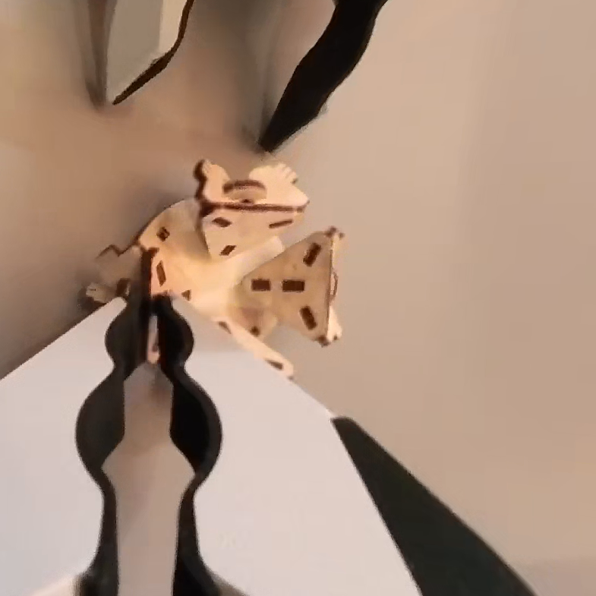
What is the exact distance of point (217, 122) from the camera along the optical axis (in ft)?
0.609

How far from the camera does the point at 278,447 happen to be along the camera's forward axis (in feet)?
0.292

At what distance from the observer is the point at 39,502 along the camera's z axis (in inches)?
2.82

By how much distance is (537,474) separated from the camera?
287 mm

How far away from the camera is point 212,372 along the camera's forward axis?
0.339ft

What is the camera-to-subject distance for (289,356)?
0.209 metres

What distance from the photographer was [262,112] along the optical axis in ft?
0.636

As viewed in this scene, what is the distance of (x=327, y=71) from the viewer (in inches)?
6.80
